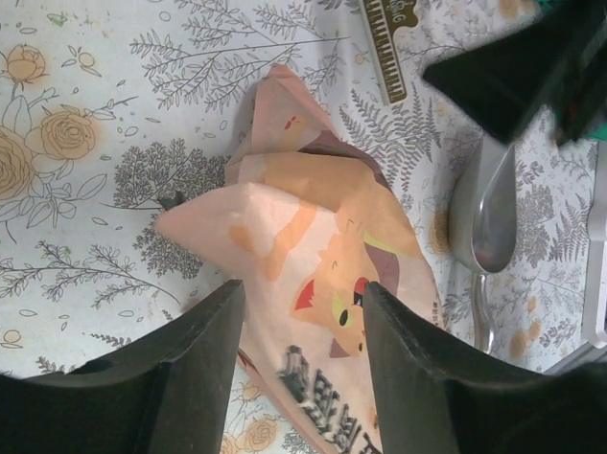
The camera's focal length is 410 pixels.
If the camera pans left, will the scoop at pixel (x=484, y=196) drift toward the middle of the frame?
No.
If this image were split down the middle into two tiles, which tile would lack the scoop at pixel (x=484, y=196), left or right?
Left.
